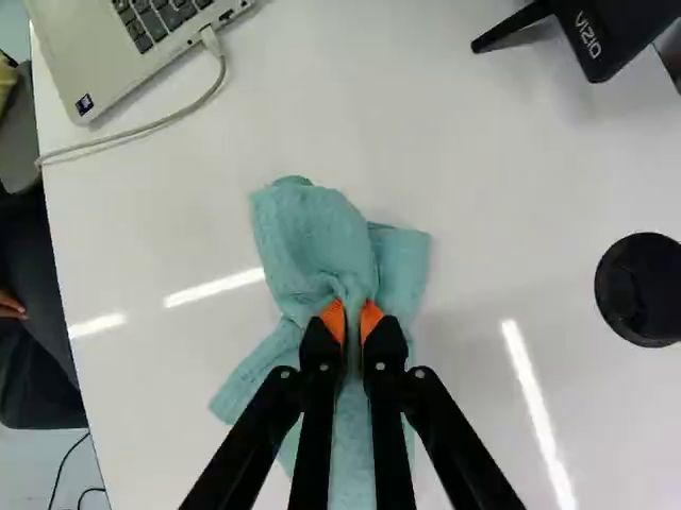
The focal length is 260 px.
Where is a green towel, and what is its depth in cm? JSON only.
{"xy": [304, 239], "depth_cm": 16.7}
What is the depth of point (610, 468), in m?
0.186
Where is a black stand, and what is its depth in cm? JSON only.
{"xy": [517, 23], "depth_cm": 19.9}
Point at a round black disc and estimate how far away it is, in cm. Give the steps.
Location: (635, 289)
Edges: (637, 234), (637, 344)
Span in pixels = 344 - 234 = 110 px
Actual span: about 8.7 cm
Depth = focal length * actual span / span in pixels = 260 * 8.7 / 110 = 20.6 cm
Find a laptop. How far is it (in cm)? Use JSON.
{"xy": [122, 49], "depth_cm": 24.0}
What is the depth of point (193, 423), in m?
0.214
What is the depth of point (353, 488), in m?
0.153
